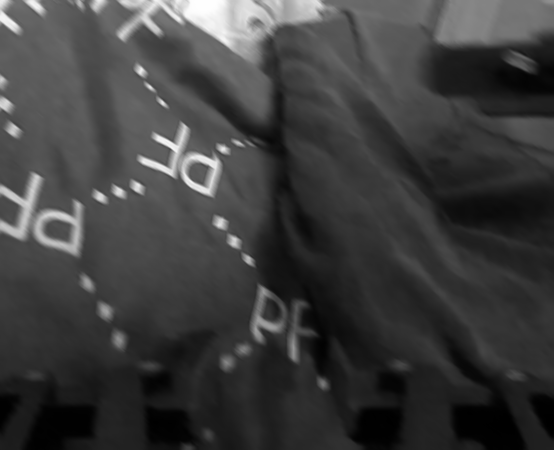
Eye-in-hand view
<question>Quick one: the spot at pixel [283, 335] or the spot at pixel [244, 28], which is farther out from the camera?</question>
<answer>spot at pixel [244, 28]</answer>
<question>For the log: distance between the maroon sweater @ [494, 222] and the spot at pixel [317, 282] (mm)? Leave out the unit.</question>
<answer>107</answer>
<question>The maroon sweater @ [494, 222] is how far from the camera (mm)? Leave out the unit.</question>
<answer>241</answer>
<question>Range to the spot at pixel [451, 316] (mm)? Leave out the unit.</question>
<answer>184</answer>
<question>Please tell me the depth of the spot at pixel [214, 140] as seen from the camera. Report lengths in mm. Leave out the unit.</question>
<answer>218</answer>
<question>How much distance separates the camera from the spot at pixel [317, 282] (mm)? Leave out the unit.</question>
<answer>190</answer>
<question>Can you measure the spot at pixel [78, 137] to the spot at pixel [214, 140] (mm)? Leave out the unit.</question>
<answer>61</answer>
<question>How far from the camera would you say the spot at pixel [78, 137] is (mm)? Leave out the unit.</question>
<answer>176</answer>
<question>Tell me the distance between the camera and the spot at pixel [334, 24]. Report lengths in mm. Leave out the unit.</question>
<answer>296</answer>
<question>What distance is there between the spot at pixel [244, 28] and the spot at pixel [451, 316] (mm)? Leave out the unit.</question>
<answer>181</answer>
